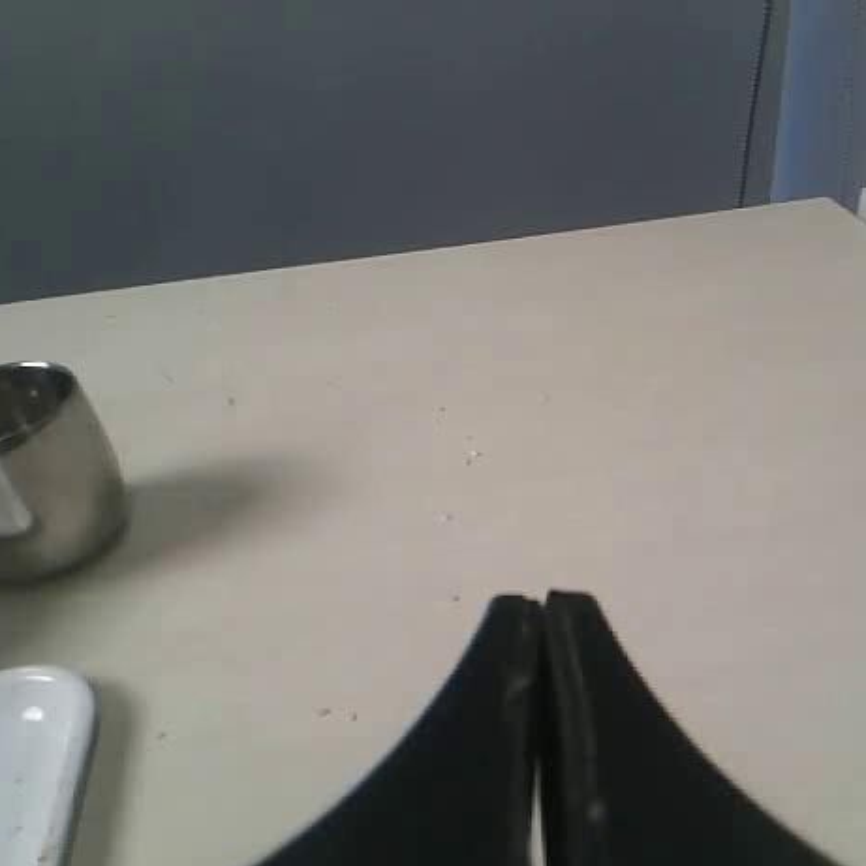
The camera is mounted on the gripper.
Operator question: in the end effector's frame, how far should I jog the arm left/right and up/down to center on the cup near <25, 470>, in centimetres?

20.3 cm to the left, then 7.7 cm down

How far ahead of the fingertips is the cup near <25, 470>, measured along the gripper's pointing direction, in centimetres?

About 23.7 cm

